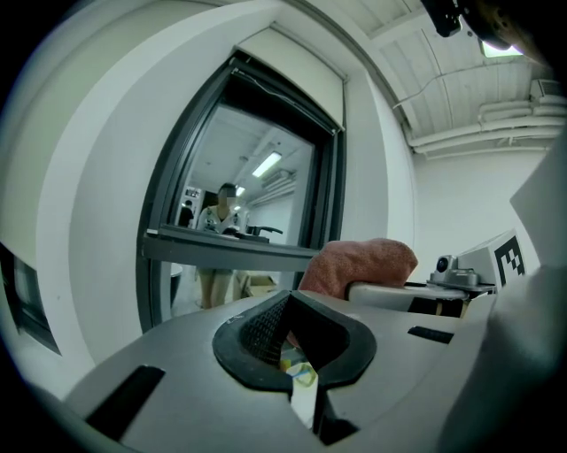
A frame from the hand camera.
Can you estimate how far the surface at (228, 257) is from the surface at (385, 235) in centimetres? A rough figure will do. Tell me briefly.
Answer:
Just about 60 cm.
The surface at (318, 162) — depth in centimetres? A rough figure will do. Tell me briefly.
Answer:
Roughly 80 cm.
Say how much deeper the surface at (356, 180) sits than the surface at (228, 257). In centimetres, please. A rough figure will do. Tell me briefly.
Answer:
Something like 20 cm.
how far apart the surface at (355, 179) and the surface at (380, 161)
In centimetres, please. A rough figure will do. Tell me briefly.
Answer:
roughly 15 cm
